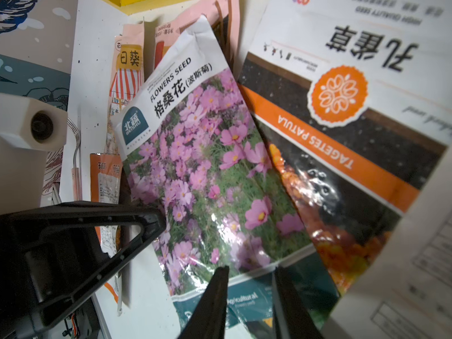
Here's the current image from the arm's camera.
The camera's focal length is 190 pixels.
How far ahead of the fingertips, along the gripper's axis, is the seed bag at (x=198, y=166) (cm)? 4.3 cm
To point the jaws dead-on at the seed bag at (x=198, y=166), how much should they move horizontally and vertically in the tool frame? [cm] Left: 3.1 cm, up: 3.6 cm
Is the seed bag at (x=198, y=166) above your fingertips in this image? Yes
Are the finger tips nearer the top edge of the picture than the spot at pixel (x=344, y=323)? Yes
